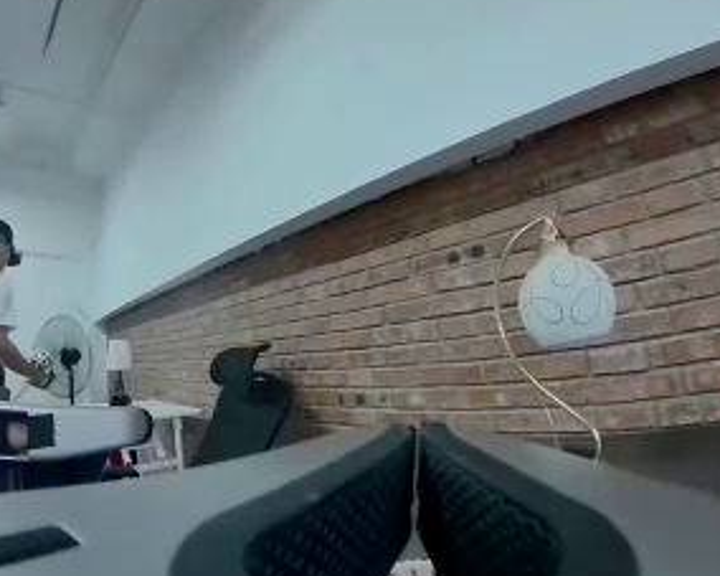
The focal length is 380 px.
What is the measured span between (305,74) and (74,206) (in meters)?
4.100

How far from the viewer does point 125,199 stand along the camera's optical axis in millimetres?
3160

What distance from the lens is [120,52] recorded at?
2415 millimetres

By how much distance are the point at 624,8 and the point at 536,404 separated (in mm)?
870

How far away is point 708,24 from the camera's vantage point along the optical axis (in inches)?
16.23

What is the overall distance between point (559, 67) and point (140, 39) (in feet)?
9.658

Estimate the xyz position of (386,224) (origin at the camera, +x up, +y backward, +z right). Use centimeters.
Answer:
(18.9, -112.9, 7.7)

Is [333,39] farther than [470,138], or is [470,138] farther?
[333,39]

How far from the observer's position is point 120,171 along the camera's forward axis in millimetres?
3548

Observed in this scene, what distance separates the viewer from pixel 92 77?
267.6cm

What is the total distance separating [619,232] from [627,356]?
0.257m

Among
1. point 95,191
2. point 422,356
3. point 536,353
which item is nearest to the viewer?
point 536,353

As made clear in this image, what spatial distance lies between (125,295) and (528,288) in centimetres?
311.7

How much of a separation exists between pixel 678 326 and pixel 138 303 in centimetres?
313.5

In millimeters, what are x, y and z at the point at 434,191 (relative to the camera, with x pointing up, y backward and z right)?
(263, -1007, 201)

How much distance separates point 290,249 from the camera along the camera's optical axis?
4.846ft

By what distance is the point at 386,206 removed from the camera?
1.132 m

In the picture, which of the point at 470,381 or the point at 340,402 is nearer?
the point at 470,381

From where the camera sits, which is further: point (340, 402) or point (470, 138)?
point (340, 402)

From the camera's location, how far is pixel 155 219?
237.4cm

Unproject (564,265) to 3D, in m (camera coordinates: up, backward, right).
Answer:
(0.026, -0.450, 0.263)

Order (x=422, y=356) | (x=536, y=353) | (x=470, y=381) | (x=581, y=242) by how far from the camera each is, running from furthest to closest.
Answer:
(x=422, y=356) → (x=470, y=381) → (x=536, y=353) → (x=581, y=242)

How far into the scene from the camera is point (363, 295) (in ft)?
3.878
